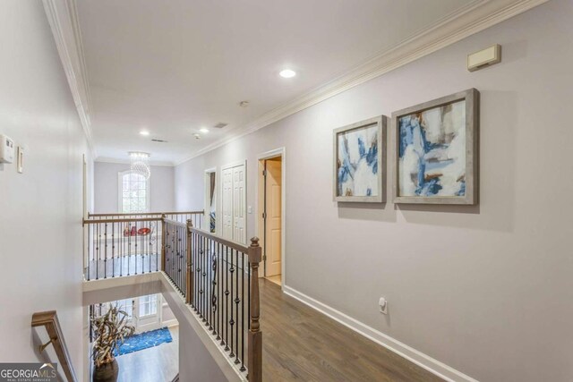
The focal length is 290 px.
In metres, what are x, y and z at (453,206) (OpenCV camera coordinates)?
(1.21, 0.11, 2.08)

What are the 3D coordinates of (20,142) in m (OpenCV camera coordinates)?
(-1.22, -0.22, 1.31)

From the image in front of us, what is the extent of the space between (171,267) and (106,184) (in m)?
5.96

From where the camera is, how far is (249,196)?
193 inches

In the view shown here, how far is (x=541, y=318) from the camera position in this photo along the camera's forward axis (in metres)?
1.66

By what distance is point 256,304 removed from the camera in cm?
198

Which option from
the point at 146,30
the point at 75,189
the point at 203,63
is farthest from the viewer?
the point at 75,189

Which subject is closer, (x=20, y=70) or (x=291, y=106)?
(x=20, y=70)

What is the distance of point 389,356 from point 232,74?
3.02 m

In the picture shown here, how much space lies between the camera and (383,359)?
2350mm

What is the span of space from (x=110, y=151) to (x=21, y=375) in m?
7.87

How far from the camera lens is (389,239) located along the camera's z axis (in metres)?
2.55

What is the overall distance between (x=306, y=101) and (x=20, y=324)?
3.15 meters

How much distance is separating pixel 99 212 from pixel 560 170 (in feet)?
33.9

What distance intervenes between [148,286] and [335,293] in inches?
133

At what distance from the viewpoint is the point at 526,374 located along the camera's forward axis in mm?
1713

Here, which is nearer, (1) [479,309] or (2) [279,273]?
(1) [479,309]

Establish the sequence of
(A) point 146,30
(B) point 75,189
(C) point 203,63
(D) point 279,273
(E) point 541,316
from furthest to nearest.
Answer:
(D) point 279,273 → (B) point 75,189 → (C) point 203,63 → (A) point 146,30 → (E) point 541,316

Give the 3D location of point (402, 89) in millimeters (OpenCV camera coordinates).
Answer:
(989, -863, 2447)

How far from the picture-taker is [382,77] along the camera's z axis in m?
2.62

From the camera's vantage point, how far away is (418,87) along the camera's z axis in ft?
7.63

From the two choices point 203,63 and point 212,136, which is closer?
point 203,63

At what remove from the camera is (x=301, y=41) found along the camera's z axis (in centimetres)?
236
